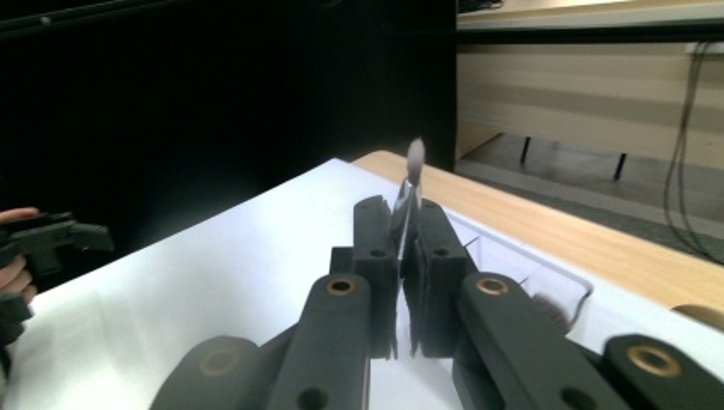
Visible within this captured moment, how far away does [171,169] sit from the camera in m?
1.203

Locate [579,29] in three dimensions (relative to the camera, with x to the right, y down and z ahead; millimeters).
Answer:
(523, -416, 880)

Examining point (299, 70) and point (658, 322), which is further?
point (299, 70)

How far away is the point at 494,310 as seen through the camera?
0.062 m

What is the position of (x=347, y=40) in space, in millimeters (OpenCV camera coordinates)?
(-53, -638, 1442)

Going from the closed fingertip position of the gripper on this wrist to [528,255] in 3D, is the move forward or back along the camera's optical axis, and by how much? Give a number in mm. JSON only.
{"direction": "forward", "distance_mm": 134}

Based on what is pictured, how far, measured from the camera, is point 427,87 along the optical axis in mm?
1368

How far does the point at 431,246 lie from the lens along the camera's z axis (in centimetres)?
7.5

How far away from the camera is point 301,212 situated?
1.793 ft

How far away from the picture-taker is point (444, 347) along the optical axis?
80 millimetres

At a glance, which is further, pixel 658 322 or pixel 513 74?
pixel 513 74

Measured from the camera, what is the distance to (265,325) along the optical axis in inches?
14.62

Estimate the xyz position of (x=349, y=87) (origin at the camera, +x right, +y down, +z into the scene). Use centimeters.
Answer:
(-4.8, -47.3, 151.4)

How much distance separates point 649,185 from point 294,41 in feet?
5.016

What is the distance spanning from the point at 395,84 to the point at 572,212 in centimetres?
88.0

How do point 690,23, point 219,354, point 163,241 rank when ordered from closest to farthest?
point 219,354, point 163,241, point 690,23

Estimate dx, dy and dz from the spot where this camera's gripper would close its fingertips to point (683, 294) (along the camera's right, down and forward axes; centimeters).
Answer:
(28.1, 7.5, 21.8)

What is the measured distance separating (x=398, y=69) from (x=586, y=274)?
1235 millimetres

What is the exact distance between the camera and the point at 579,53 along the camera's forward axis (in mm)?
1245

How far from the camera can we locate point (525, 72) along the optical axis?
1421mm

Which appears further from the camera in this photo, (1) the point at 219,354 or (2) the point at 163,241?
(2) the point at 163,241

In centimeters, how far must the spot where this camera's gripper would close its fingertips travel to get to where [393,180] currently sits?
51.1

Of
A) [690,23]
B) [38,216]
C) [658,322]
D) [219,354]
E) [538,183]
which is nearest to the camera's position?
[219,354]

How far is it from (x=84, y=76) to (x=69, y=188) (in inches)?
12.66

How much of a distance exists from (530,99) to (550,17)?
43.2cm

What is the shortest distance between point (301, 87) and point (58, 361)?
1173 mm

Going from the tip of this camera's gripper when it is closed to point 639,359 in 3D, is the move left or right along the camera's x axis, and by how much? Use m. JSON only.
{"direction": "right", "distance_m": 0.030}
